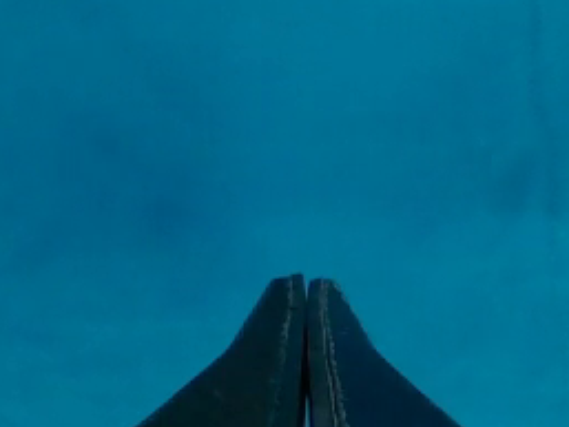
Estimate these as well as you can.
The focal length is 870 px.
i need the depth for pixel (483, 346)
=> 215 mm
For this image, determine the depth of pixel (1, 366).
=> 203 mm
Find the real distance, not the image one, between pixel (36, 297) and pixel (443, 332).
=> 96 mm
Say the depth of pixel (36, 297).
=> 198 mm
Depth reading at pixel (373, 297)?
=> 206 mm
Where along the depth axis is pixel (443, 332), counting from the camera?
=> 212 mm
